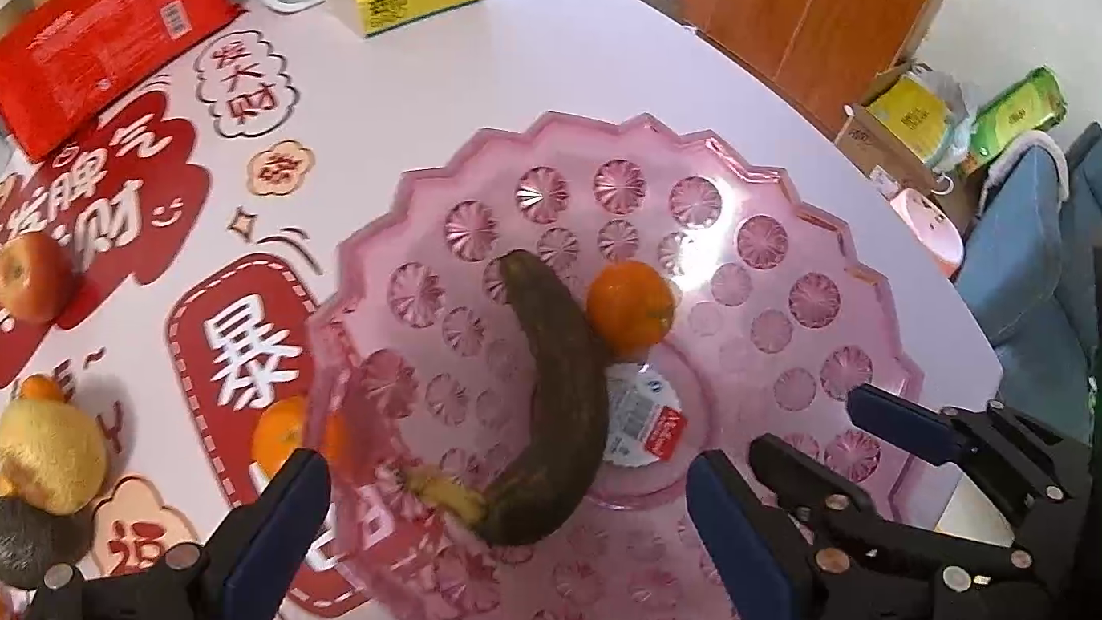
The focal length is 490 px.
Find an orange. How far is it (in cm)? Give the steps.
Pixel: (630, 305)
Edge pixels: (605, 267), (657, 343)
Size in the image = sqrt((657 - 605)^2 + (343 - 267)^2) = 92 px
Physical size ≈ 4.4 cm
Distance from the camera = focal length * physical size / size in the image = 490 * 4.4 / 92 = 23.4 cm
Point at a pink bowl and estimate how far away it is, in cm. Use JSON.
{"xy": [763, 294], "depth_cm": 23.7}
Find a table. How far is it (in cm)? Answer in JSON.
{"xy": [474, 69], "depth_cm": 36.4}
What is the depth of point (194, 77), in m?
0.372
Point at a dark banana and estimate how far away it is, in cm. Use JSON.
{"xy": [554, 414], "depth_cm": 20.2}
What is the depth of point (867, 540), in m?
0.092
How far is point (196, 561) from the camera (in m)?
0.068
